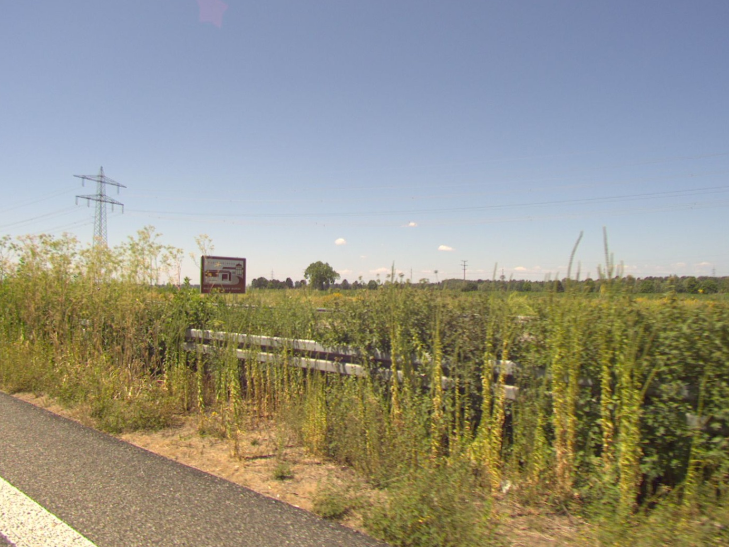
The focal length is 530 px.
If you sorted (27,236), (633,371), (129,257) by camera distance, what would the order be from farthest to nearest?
(27,236), (129,257), (633,371)

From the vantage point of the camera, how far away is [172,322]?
6671 mm

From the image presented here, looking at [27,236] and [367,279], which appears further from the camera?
[27,236]

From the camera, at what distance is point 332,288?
5.69 m

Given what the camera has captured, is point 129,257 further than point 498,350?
Yes

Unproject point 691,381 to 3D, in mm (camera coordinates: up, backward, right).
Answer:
(-661, -3479, 2056)

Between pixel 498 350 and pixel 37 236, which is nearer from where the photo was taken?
pixel 498 350

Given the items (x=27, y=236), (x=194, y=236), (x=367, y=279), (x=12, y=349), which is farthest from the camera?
(x=12, y=349)

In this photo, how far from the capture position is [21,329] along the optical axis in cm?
871

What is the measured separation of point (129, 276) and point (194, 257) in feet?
2.95

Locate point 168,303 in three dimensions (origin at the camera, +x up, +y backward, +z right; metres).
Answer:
(-0.41, -7.42, -2.84)

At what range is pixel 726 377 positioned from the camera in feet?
11.0

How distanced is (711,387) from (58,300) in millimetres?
8429

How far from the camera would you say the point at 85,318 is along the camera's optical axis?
766cm

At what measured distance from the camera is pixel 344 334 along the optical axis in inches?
212

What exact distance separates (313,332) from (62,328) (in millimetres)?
4570

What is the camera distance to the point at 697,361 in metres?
3.46

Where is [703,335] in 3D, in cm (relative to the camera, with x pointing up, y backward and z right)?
(-37, -343, 210)

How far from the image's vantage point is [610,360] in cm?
360

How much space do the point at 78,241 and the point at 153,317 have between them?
1.64m

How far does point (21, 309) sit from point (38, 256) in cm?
122

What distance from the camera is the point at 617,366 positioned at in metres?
3.73

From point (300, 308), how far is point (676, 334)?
12.5 feet
